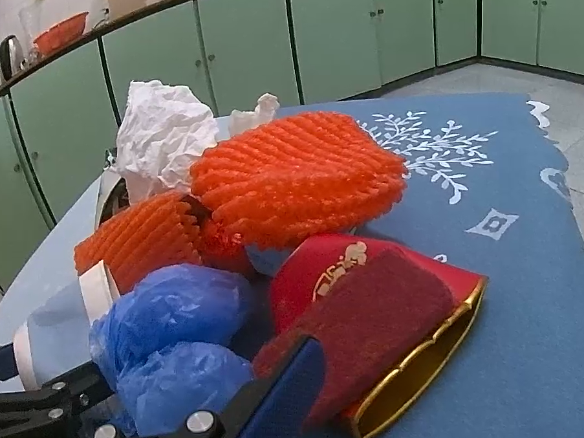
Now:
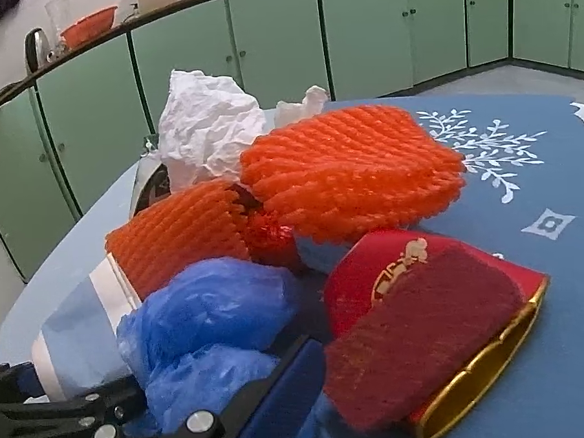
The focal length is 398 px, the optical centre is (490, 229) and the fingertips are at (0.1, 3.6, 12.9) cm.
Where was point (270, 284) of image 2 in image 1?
[226, 287]
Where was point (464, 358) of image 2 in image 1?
[396, 357]
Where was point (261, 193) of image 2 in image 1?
[209, 204]
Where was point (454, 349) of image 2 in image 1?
[386, 348]
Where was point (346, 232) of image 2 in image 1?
[287, 238]
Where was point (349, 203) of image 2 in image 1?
[288, 210]
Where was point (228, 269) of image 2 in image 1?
[188, 273]
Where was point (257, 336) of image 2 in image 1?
[216, 334]
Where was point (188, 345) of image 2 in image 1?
[153, 344]
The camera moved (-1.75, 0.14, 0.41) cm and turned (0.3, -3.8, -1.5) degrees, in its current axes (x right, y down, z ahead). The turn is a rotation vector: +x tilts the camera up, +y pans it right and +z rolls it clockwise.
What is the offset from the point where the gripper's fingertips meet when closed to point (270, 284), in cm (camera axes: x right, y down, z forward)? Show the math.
In image 1: (226, 287)
Lens distortion: too large to triangulate
Estimated depth ≈ 12.5 cm
Right of the camera ≈ -7.9 cm
Down from the camera ≈ 2.0 cm
Offset = (right, down, depth) - fingertips = (-7.9, 2.0, 12.5) - (0.1, 3.6, 12.9) = (-8.0, -1.6, -0.4) cm
Would the fingertips close on that exact spot? no
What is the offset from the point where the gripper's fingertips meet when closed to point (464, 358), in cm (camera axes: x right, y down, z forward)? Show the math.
In image 1: (396, 357)
Lens distortion: too large to triangulate
Estimated depth ≈ 13.4 cm
Right of the camera ≈ -0.9 cm
Down from the camera ≈ 4.5 cm
Offset = (right, down, depth) - fingertips = (-0.9, 4.5, 13.4) - (0.1, 3.6, 12.9) = (-1.0, 0.9, 0.5) cm
Would the fingertips close on that exact spot? yes
